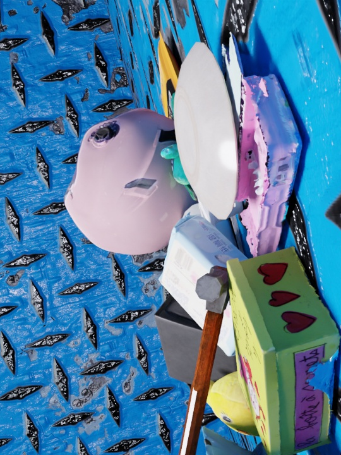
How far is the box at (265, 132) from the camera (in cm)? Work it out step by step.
Opposite edges: (231, 34), (254, 256)
Actual size ≈ 22.1 cm
Size in pixels = √((254 - 231)² + (256 - 34)²) = 223 px
Focal length ≈ 580 px
Depth = focal length · actual size / size in pixels = 580 · 22.1 / 223 = 57.5 cm
